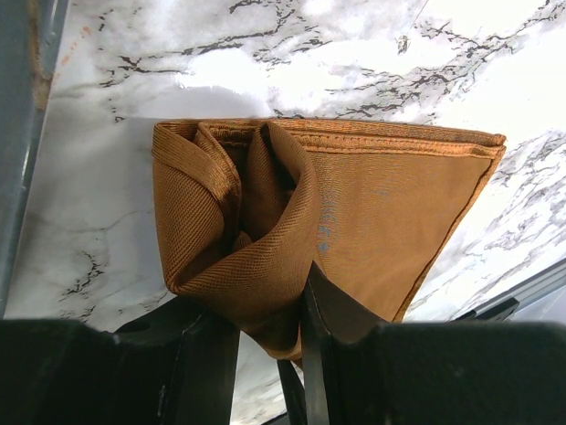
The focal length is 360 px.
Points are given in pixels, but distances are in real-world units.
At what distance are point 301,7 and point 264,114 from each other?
0.108 feet

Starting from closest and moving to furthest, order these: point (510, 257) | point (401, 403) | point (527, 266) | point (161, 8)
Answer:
point (401, 403) → point (161, 8) → point (510, 257) → point (527, 266)

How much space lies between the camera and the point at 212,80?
0.102 m

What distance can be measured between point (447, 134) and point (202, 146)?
0.127 meters

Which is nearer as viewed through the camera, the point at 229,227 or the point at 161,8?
the point at 161,8

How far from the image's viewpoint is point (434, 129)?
0.545ft

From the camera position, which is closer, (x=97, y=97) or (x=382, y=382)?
(x=382, y=382)

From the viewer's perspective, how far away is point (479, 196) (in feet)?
0.765

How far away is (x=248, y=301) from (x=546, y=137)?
0.237 meters

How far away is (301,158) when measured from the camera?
108 millimetres

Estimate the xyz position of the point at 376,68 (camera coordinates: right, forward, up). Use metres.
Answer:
(0.034, 0.129, 0.052)

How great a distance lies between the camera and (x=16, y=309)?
0.114m

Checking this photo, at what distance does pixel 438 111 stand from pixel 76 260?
15.7 centimetres

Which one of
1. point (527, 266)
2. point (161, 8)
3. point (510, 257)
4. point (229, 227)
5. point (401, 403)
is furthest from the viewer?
point (527, 266)

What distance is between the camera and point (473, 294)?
0.357 meters

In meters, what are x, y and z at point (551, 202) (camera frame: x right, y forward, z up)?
(0.239, 0.313, 0.009)

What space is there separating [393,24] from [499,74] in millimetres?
79

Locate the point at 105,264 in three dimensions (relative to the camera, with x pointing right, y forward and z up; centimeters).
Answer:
(-6.0, 12.1, -1.8)

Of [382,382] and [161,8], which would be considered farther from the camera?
[161,8]

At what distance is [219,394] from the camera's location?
0.095m

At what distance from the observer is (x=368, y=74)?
129 mm

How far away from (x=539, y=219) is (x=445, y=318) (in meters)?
0.128

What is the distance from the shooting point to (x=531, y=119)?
0.208 m
